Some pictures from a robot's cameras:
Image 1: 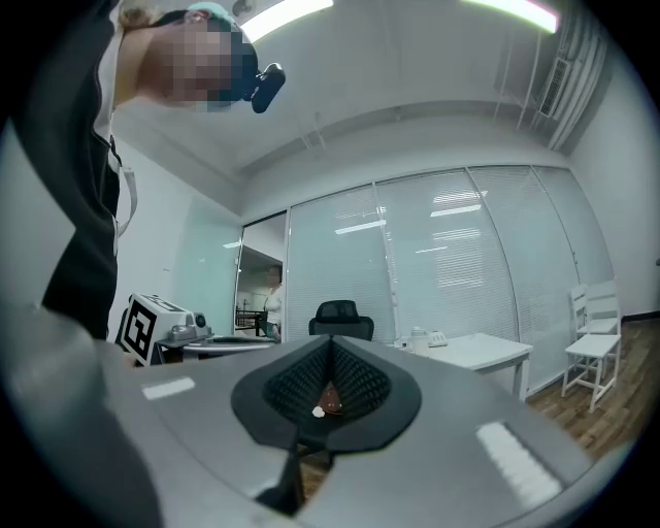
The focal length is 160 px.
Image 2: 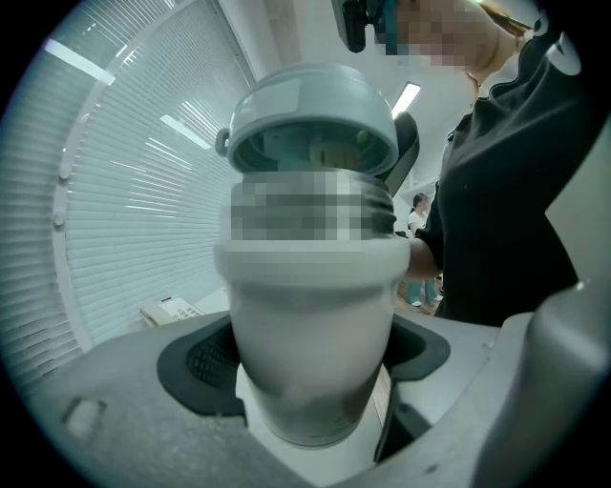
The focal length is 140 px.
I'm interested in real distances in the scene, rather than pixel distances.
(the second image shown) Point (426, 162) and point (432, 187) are 0.8 meters apart.
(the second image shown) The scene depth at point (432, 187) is 2.3 meters.
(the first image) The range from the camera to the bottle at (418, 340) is 0.7 meters.
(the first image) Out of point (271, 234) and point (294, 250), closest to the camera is point (294, 250).
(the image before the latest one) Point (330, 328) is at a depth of 1.1 meters.
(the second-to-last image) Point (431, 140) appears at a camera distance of 1.4 meters.
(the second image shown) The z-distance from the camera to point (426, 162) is 2.5 meters.
